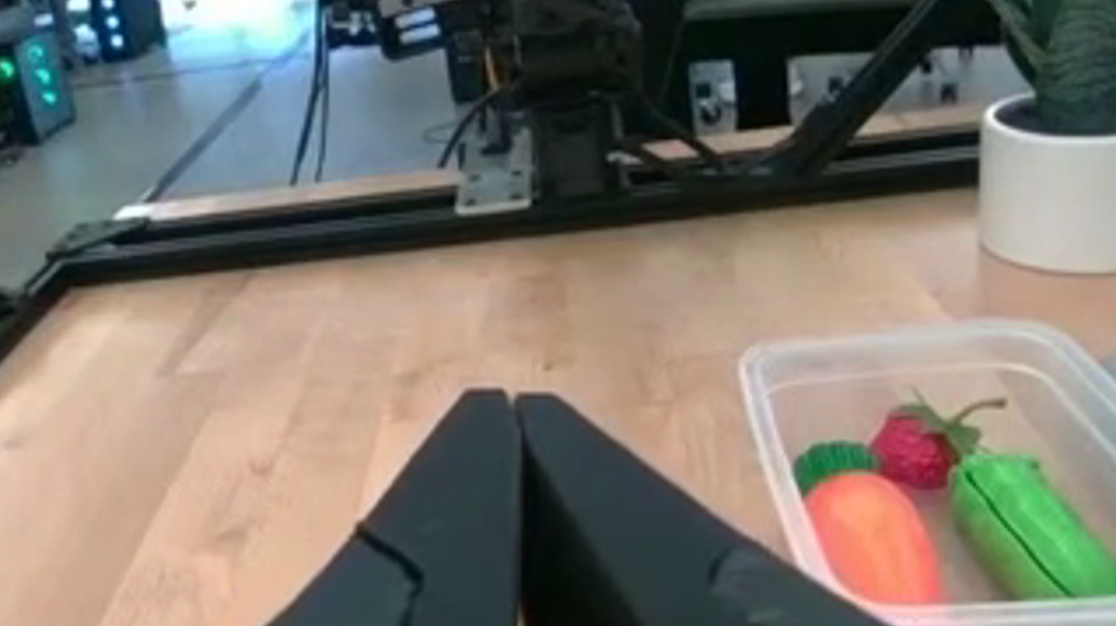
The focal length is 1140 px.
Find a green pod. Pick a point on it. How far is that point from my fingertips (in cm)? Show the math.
Where the fingertips would meet: at (523, 454), depth ≈ 11.0 cm
Green pod: at (1033, 543), depth ≈ 35.4 cm
Ahead = object depth - fingertip depth = 35.4 - 11.0 = 24.4 cm
Right of the fingertips ≈ 18.3 cm
Down from the fingertips ≈ 7.1 cm
Straight-line distance = √(ahead² + right² + down²) = √(24.4² + 18.3² + 7.1²) = 31.3 cm
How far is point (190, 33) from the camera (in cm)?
539.4
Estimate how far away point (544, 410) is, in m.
0.10
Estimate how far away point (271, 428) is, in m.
0.56
